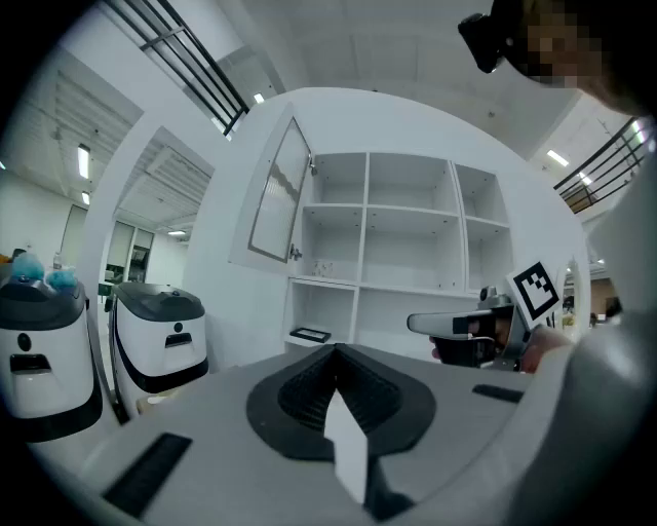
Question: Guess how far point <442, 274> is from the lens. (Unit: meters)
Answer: 0.625

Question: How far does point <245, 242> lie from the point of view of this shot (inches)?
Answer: 14.6

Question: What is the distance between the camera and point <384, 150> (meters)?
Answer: 0.637

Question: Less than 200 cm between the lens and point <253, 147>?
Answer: yes

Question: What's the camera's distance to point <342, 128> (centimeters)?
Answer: 100.1

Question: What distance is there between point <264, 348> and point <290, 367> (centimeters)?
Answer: 98.6

